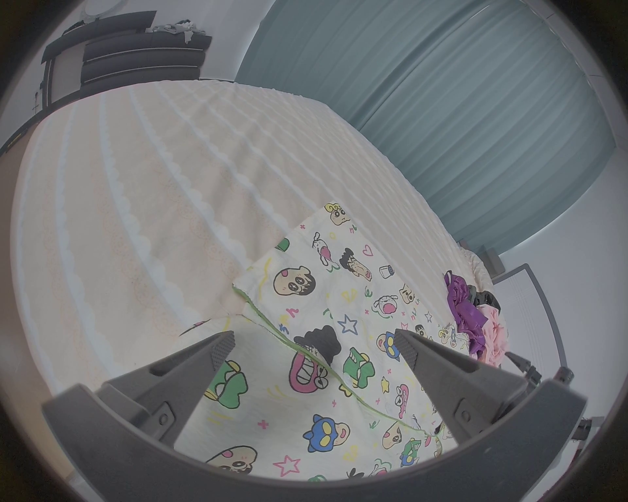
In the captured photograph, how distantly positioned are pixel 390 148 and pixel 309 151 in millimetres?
1134

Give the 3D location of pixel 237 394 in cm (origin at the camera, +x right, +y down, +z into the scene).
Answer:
(-6.0, 11.4, 10.3)

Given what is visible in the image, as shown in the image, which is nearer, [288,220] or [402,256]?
[288,220]

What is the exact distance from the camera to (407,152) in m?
1.102

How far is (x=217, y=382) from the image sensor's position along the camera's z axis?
0.100m

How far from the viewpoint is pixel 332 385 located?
0.142m

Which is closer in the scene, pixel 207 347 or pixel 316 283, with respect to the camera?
pixel 207 347

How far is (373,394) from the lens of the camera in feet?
0.512

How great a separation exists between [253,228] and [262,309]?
3.83 inches

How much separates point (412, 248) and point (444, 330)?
0.759 ft

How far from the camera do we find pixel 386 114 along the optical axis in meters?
1.015

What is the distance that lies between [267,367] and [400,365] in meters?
0.196

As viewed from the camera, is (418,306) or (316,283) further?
(418,306)

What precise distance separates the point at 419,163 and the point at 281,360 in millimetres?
1517

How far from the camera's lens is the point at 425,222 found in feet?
2.238

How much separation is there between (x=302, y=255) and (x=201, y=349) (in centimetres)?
15.6

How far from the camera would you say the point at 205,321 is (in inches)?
4.71

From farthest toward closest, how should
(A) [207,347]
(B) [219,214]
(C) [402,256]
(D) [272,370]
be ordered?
(C) [402,256] > (B) [219,214] > (D) [272,370] > (A) [207,347]

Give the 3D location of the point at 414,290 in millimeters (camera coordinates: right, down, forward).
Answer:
(218, 85, 330)

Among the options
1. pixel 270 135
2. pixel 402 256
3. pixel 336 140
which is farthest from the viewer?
pixel 336 140

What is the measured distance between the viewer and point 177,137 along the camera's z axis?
192mm

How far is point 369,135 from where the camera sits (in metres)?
1.165

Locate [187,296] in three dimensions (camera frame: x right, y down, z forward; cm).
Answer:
(-11.0, 4.0, 12.5)
